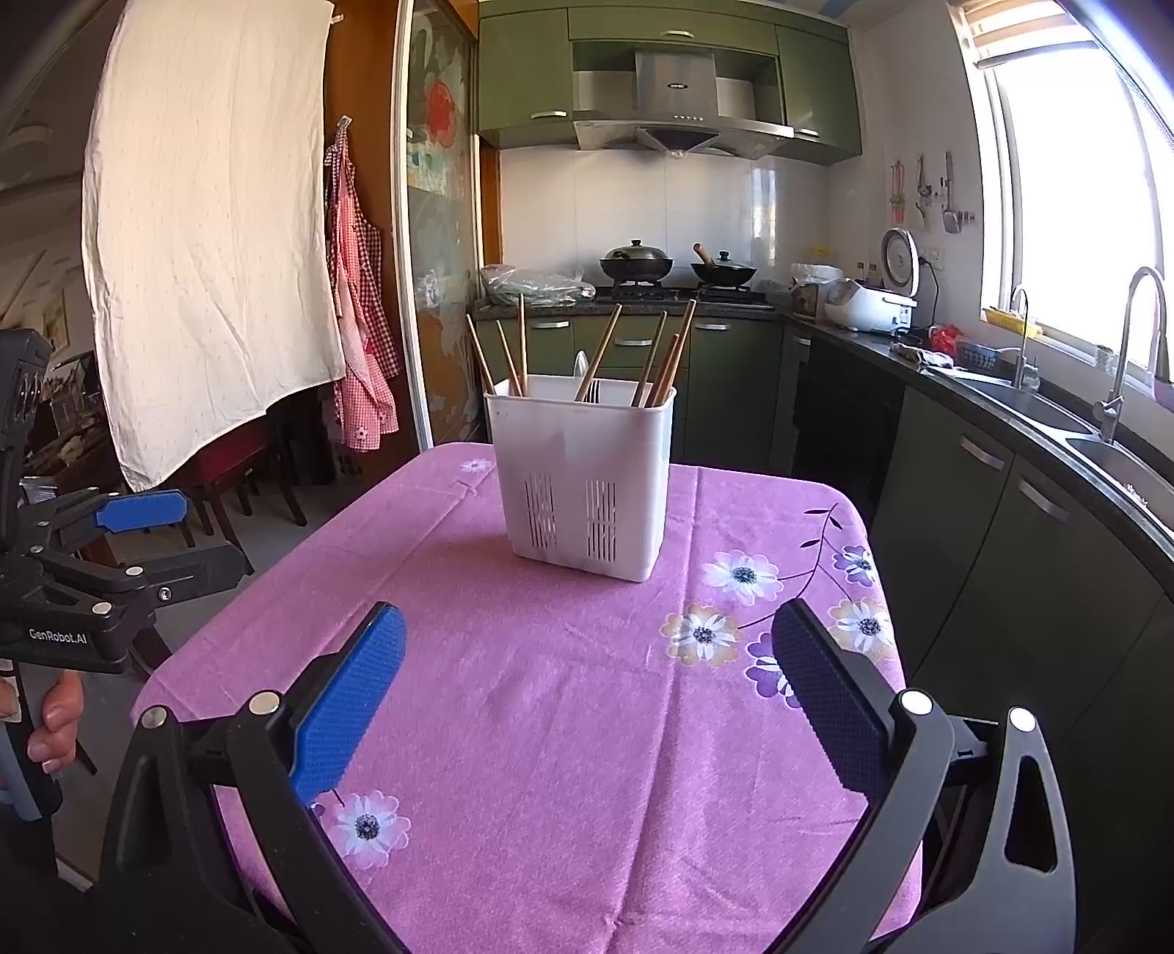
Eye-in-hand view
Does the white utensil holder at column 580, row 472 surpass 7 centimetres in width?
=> Yes
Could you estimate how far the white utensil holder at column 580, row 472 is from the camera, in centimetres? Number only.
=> 34.4
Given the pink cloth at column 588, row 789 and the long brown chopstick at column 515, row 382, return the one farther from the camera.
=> long brown chopstick
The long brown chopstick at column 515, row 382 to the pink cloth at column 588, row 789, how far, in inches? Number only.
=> 12.4
